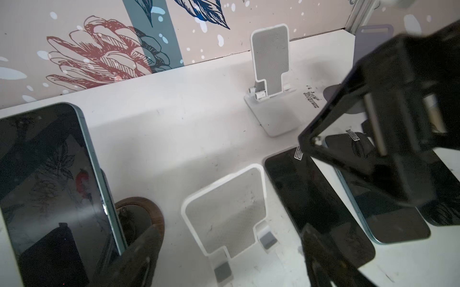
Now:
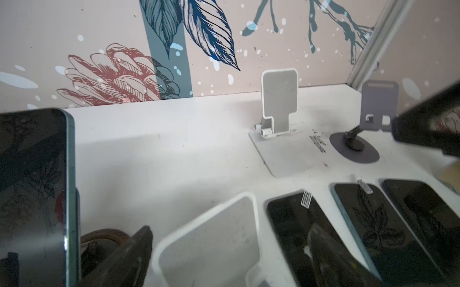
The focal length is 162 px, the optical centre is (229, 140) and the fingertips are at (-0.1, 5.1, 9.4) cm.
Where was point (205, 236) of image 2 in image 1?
[219, 196]
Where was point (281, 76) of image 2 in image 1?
[271, 34]
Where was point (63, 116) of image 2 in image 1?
[71, 109]
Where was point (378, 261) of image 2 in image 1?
[361, 197]
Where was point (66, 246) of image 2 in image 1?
[106, 212]
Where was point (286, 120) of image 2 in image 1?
[279, 81]
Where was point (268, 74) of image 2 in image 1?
[257, 34]
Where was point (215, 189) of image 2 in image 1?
[217, 154]
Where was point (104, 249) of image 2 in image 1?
[132, 213]
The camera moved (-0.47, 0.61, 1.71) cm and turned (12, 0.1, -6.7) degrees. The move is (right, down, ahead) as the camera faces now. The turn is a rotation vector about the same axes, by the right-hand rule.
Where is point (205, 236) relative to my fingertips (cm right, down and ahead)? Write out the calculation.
In image 1: (219, 196)
Lens distortion: small
With the camera's turn undone = (219, 196) rotated by (-12, -0.1, 6.7) degrees = (208, 236)
Disparity in x = 208 - 205 = 3 px, too small to triangulate
Estimated depth: about 8.6 cm
Right of the camera: about -1.3 cm
Down from the camera: about 4.8 cm
Offset = (right, down, depth) - fingertips = (-1.3, 4.8, 8.6) - (-0.1, 5.1, 9.4) = (-1.2, -0.3, -0.8) cm
Would the fingertips close on that exact spot? yes
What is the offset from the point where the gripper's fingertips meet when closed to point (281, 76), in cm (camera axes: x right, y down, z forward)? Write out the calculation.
In image 1: (271, 34)
Lens distortion: small
With the camera's turn undone = (271, 34) rotated by (-12, -0.1, 6.7) degrees = (276, 82)
Disparity in y = 82 - 76 = 6 px, too small to triangulate
Estimated depth: about 25.0 cm
Right of the camera: about 8.2 cm
Down from the camera: about -9.3 cm
Offset = (right, down, depth) - fingertips = (8.2, -9.3, 25.0) - (-0.1, 5.1, 9.4) = (8.3, -14.4, 15.6) cm
Would the fingertips close on that exact spot? no
